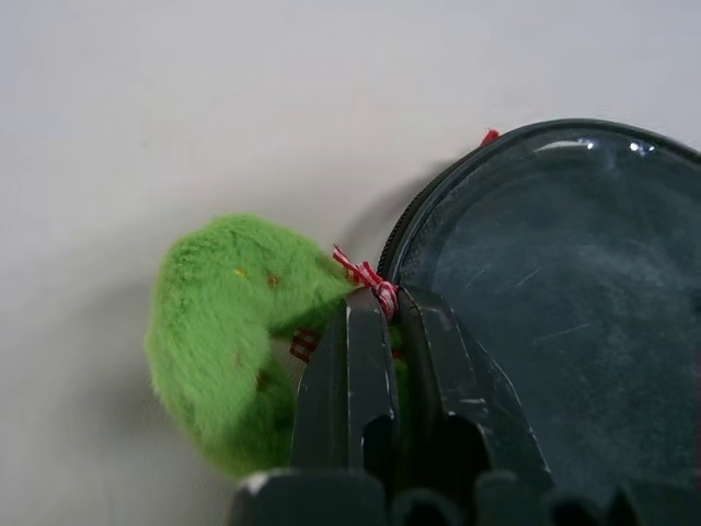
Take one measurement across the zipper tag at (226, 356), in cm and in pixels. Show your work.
True size ≈ 5.0 cm
Opposite edges: (193, 439), (279, 225)
Size in pixels = sqrt((279 - 193)^2 + (439 - 225)^2) = 231 px
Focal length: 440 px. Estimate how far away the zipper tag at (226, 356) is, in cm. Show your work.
Depth = focal length * true size / size in pixels = 440 * 5.0 / 231 = 9.5 cm
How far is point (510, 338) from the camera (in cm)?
11.2
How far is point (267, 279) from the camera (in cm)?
9.7
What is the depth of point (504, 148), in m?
0.133
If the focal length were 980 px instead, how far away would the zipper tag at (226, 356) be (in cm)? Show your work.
Depth = focal length * true size / size in pixels = 980 * 5.0 / 231 = 21.2 cm
